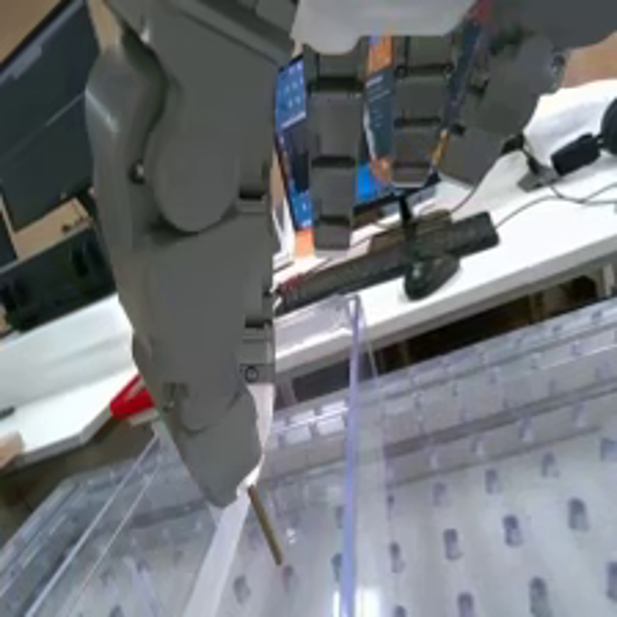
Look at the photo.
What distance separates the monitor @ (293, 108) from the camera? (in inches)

37.3 inches

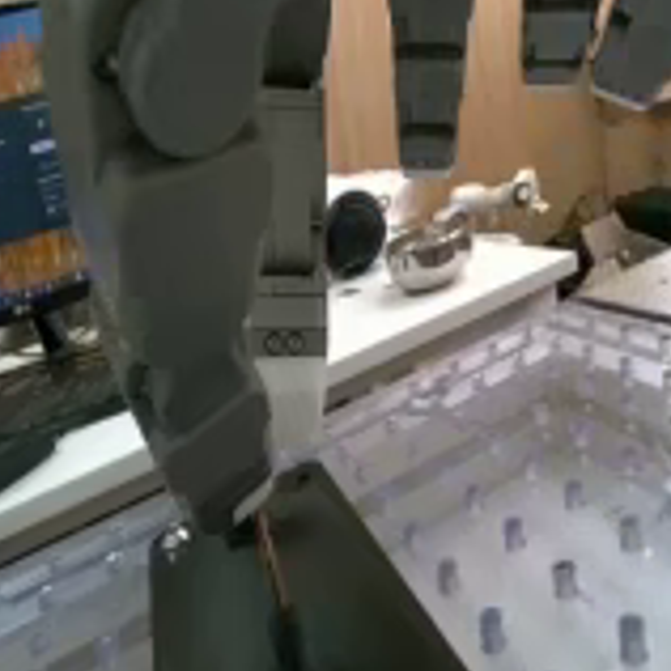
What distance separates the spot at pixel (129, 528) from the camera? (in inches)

10.6 inches

